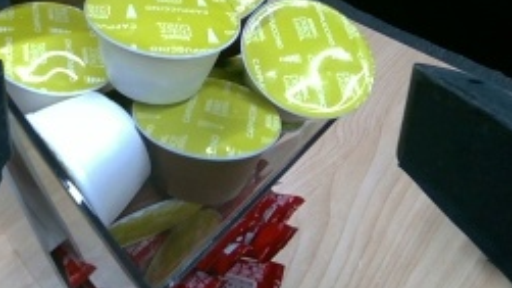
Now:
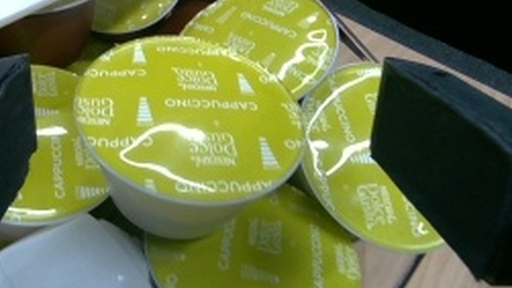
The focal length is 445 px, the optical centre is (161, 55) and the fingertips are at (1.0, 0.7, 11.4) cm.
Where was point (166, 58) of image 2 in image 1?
out of view
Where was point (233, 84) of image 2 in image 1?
[193, 1]
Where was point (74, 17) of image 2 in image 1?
out of view
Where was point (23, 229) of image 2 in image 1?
[48, 100]
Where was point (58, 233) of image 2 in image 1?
[72, 101]
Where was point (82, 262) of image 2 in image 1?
[90, 116]
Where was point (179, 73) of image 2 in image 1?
out of view
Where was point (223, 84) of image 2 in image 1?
[186, 0]
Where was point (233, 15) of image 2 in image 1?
out of view
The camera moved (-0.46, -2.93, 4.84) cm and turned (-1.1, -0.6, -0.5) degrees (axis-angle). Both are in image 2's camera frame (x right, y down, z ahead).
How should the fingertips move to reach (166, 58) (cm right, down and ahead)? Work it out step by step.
Match in image 1: out of view, so can't triangulate
Depth by eye ≈ 11.3 cm
Right of the camera = (x - centre x) · depth / focal length = (166 - 161) · 11.3 / 445 = 0.1 cm
Down from the camera = (y - centre y) · depth / focal length = (58 - 55) · 11.3 / 445 = 0.1 cm
Offset = (right, down, depth) - fingertips = (0.1, 0.1, 11.3) - (1.0, 0.7, 11.4) = (-0.9, -0.6, -0.1) cm
Between the fingers? yes
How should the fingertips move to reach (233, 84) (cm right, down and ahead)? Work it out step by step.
Match in image 1: (193, 1)
Lens distortion: small
With the camera's turn undone = (193, 1) rotated by (1.1, 0.6, 0.5) degrees = (198, -7)
Shift in y = -7 - 84 = -91 px
Pixels from centre = -7 - 55 = -62 px
Depth = (focal length · move down - pixels from centre · move ahead) / shift = (445 · (-2.93) - (-62) · 4.84) / (-91) = (-1303.85 - (-300.08)) / (-91) = -1003.77 / (-91) = 11.0 cm
Right of the camera = (x - centre x) · depth / focal length = (233 - 161) · 11.0 / 445 = 1.8 cm
Down from the camera = (y - centre y) · depth / focal length = (84 - 55) · 11.0 / 445 = 0.7 cm
Offset = (right, down, depth) - fingertips = (1.8, 0.7, 11.0) - (1.0, 0.7, 11.4) = (0.8, 0.0, -0.4) cm
Between the fingers? yes
